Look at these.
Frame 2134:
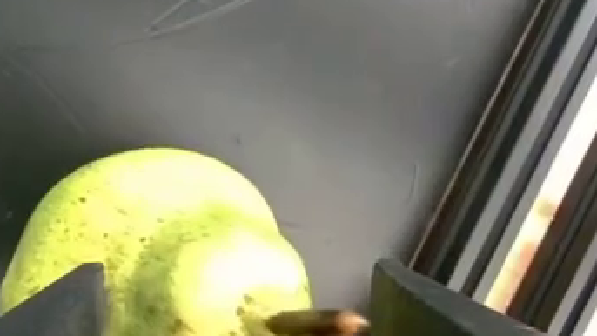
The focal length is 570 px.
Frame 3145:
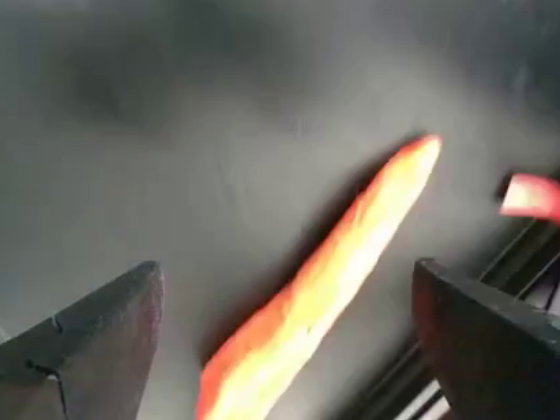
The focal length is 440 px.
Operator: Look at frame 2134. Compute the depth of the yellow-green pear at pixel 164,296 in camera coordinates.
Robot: ~96 mm.
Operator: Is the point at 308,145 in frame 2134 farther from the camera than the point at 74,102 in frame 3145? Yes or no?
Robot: Yes.
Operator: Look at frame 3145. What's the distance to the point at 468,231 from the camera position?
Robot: ~197 mm.
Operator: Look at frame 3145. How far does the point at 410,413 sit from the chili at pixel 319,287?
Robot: ~110 mm.
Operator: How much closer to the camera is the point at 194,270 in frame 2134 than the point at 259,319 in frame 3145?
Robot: 92 mm.
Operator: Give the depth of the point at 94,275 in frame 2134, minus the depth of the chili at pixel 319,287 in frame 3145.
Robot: -82 mm.
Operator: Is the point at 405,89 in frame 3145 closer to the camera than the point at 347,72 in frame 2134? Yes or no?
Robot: Yes.
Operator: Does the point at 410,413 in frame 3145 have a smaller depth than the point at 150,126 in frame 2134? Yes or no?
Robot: No.
